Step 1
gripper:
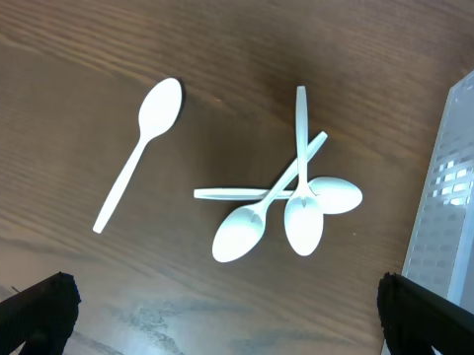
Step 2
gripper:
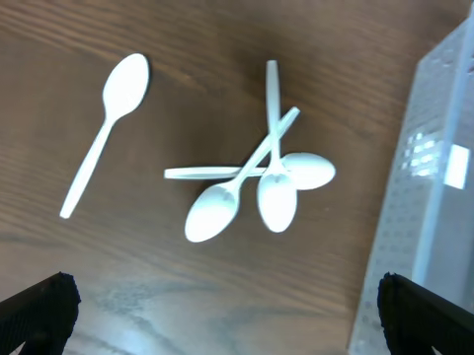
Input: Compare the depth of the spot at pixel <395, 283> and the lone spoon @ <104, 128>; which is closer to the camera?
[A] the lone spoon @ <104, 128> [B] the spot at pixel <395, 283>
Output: B
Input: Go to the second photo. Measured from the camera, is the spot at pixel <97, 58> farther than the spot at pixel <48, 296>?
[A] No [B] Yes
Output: B
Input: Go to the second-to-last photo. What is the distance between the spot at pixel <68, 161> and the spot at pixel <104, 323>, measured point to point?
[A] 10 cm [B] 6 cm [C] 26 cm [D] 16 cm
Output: D
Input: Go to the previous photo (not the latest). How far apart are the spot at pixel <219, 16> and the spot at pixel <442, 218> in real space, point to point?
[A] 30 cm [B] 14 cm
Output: A
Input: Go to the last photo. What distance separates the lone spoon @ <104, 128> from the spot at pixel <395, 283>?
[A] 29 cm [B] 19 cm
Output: A
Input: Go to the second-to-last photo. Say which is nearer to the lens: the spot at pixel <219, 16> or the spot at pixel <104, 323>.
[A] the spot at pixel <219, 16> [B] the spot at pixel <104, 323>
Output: B
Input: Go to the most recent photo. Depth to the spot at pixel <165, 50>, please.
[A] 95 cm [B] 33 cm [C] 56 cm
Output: B
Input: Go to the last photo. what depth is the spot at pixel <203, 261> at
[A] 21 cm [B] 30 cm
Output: B
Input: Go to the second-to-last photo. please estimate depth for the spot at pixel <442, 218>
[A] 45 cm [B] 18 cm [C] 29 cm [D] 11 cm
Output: C
